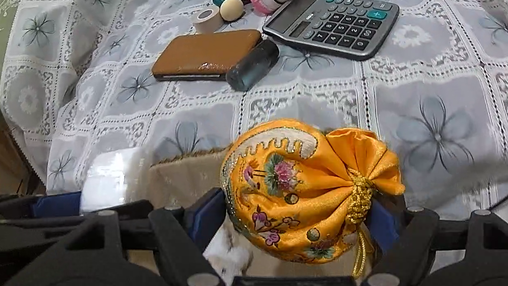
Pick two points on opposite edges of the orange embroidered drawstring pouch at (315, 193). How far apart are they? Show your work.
True size ≈ 6.3 cm
Opposite edges: (220, 180), (371, 202)
Size in pixels = sqrt((371 - 220)^2 + (202 - 180)^2) = 153 px
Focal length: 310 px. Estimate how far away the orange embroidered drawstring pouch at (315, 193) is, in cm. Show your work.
Depth = focal length * true size / size in pixels = 310 * 6.3 / 153 = 12.8 cm
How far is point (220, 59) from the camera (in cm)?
35.8
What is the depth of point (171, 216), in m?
0.087
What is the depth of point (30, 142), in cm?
36.9
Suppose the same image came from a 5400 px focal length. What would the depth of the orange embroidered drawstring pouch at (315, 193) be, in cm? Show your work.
Depth = focal length * true size / size in pixels = 5400 * 6.3 / 153 = 222.4 cm
